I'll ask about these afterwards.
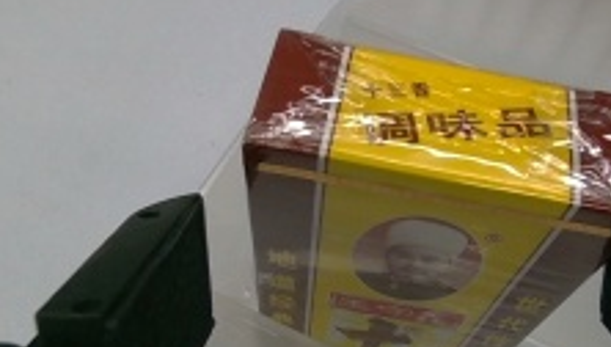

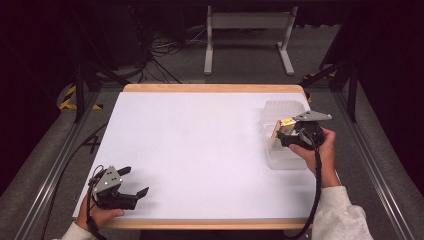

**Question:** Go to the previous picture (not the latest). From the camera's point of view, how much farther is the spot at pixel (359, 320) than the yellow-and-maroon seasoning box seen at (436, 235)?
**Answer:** About 1.3 inches

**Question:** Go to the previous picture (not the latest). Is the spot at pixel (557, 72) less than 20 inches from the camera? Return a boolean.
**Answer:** True

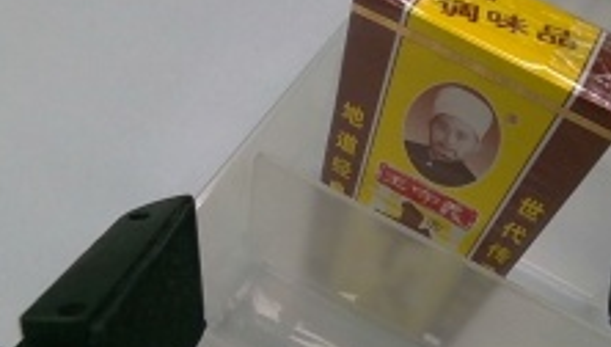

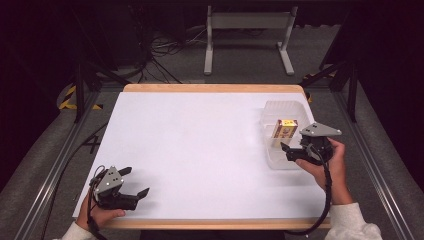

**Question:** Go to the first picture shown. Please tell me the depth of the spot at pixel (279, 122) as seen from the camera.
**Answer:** About 3.7 inches

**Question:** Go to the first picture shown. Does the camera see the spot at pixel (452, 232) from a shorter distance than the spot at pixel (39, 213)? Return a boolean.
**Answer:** True

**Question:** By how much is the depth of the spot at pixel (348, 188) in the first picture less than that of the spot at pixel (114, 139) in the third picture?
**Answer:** 5.9 inches

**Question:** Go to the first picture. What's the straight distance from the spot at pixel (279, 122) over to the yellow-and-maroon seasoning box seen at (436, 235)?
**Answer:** About 1.3 inches

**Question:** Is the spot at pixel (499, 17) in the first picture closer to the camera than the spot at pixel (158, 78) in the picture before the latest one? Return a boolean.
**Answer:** True

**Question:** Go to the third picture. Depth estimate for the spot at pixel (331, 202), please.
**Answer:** About 6.7 inches

